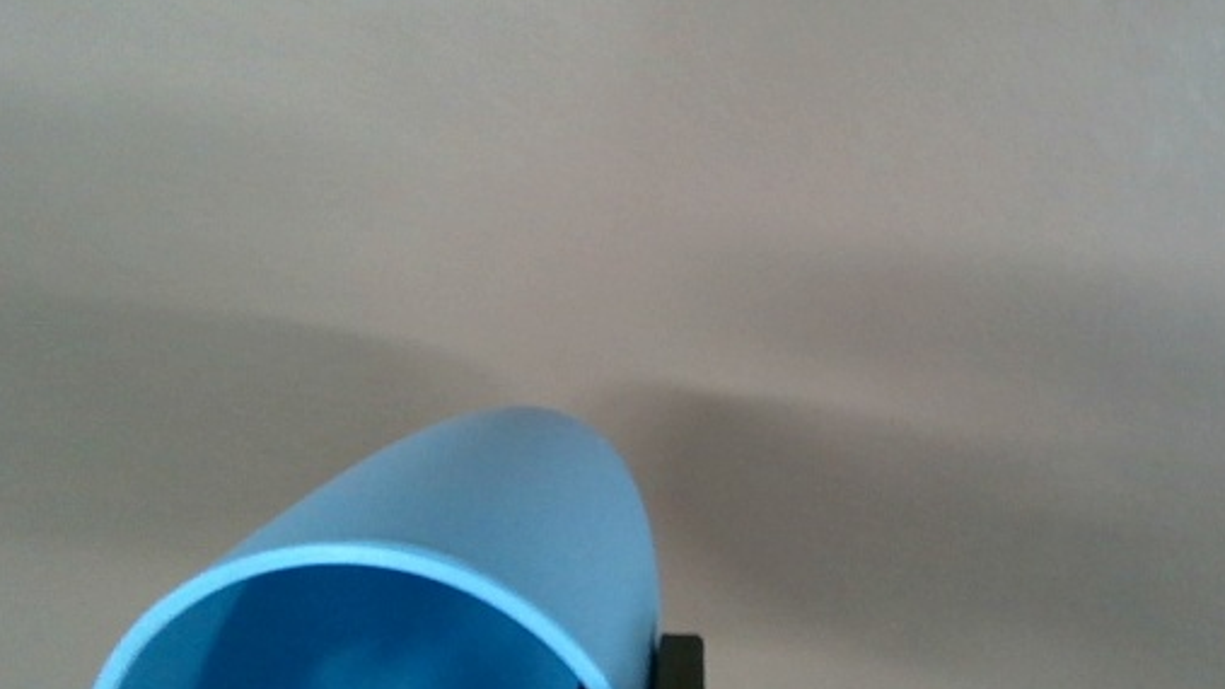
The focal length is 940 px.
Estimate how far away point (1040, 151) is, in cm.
27.8
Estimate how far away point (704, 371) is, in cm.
29.8
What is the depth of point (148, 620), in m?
0.125
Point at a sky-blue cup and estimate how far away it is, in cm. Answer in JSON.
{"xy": [424, 612], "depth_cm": 20.7}
